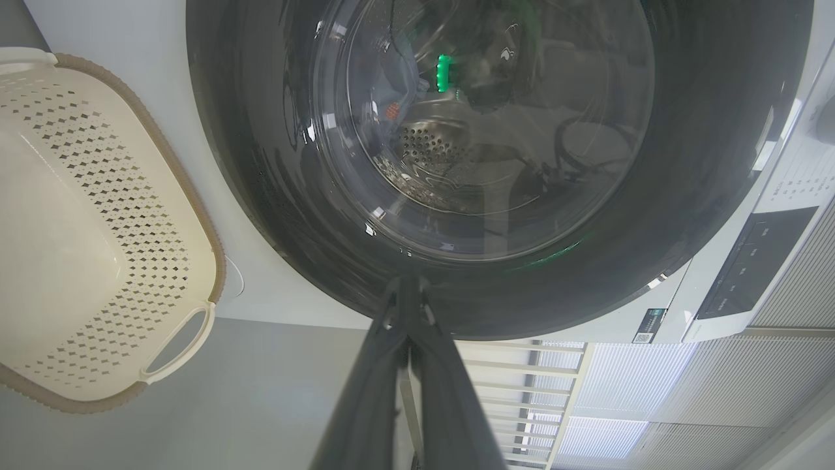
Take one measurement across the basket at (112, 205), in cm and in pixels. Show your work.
Actual span ≈ 30.7 cm
Edges: (112, 75), (112, 407)
Span in the image = 407 - 75 = 332 px
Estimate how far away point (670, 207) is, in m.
0.260
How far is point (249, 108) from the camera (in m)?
0.266
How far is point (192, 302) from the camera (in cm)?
39.0
